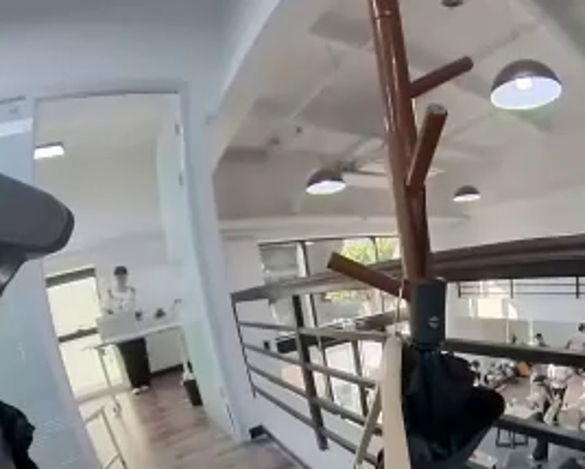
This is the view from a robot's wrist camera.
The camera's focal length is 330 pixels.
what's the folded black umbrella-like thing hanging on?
the wooden coat rack
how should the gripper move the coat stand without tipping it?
grip the main pole low, move slowly
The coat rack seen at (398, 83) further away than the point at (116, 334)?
Nope.
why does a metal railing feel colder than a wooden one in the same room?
Metal conducts heat away from your hand faster than wood does.
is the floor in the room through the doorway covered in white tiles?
no, it's brown wood-look flooring
